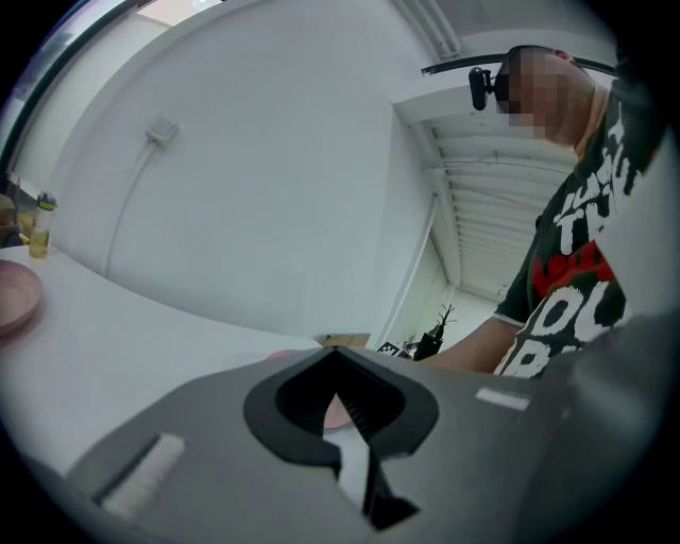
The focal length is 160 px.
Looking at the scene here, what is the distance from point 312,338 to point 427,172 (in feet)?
6.021

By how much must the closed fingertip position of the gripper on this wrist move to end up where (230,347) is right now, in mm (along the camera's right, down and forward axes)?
(-312, 169, 268)

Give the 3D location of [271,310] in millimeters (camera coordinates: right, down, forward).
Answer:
(-309, 193, 708)

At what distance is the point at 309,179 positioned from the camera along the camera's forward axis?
0.661 meters

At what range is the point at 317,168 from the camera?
666 mm

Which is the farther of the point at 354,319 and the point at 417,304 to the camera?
the point at 417,304

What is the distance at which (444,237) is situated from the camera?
7.666 ft

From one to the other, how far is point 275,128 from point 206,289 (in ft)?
2.251

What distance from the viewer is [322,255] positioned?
82.6 centimetres

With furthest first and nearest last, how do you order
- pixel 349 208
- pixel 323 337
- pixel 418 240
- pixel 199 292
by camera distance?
pixel 418 240, pixel 323 337, pixel 349 208, pixel 199 292

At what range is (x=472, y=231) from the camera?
2.114 meters

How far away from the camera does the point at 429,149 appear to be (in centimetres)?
112.3

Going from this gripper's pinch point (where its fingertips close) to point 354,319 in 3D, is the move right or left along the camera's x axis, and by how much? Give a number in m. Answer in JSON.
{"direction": "right", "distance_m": 0.119}

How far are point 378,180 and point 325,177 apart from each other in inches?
17.22

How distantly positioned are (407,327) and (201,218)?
3.139 m

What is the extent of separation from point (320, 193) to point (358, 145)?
0.408 m

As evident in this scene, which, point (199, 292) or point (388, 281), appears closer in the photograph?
point (199, 292)

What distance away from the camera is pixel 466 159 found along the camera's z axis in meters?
1.140

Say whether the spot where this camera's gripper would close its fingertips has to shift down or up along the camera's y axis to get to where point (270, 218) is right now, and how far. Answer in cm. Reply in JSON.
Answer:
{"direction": "up", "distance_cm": 26.1}

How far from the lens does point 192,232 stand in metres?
0.429

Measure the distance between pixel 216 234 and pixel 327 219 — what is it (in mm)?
504

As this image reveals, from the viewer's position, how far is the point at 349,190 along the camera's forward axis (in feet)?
2.702

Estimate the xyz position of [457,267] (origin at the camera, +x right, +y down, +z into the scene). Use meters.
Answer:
(2.775, -0.057, 3.214)

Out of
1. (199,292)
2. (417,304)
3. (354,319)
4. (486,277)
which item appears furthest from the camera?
(486,277)

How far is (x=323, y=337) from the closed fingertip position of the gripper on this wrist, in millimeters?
976

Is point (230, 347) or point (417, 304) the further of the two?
point (417, 304)

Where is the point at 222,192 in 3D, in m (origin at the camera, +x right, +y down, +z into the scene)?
(-0.403, -0.270, 0.460)
